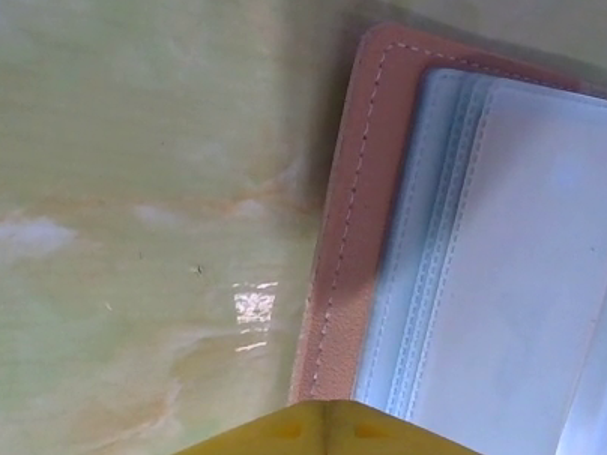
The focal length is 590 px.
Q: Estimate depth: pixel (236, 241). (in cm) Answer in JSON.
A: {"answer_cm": 9.7}
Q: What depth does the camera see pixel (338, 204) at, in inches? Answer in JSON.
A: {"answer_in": 3.9}
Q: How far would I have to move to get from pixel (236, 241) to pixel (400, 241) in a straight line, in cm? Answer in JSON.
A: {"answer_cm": 2.9}
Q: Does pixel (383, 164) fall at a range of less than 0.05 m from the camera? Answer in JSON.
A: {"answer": false}
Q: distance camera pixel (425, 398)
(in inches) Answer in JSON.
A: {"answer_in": 4.6}
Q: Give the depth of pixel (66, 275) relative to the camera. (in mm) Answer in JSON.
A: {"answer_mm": 85}
